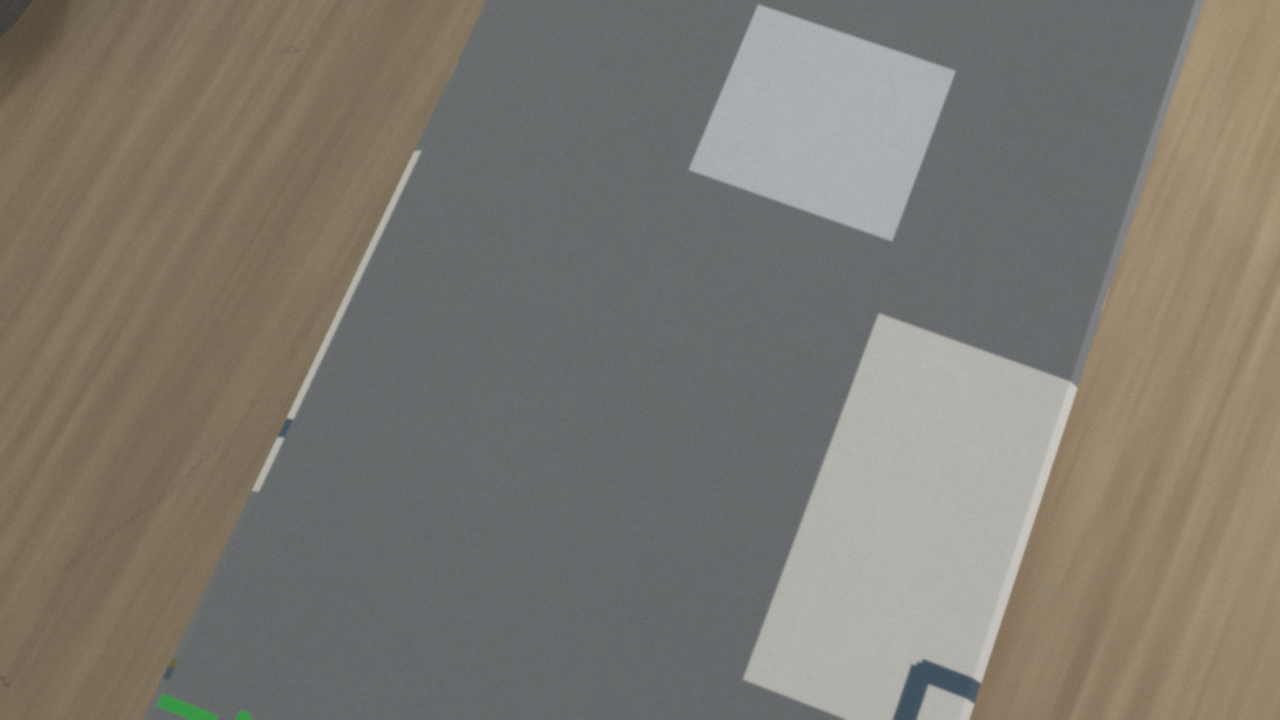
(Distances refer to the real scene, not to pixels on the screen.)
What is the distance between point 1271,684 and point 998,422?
9.92 inches

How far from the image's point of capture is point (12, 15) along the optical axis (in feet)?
1.367

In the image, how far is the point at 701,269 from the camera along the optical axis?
148 mm

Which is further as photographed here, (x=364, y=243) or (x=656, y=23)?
(x=364, y=243)

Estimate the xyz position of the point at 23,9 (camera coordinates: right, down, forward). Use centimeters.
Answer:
(-14.5, -8.2, 42.0)

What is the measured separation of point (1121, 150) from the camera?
0.496ft

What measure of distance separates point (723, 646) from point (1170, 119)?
30.5cm

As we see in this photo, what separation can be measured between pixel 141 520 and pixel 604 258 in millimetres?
256

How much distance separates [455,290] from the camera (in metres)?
0.147

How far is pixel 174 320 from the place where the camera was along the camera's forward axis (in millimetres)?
394

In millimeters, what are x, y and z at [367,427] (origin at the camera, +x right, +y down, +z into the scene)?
(-22, 5, 143)

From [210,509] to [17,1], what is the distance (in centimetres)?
13.2

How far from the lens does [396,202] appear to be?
0.150 metres

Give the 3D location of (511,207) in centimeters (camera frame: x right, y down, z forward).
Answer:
(-1.1, -1.3, 15.0)

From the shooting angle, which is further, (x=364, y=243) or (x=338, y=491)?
(x=364, y=243)

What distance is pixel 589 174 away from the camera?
0.495ft

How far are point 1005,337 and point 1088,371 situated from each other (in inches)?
9.94

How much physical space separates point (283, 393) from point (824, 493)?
26.4cm

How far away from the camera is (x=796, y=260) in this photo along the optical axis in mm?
148

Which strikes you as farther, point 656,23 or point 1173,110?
point 1173,110

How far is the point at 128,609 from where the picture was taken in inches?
14.67
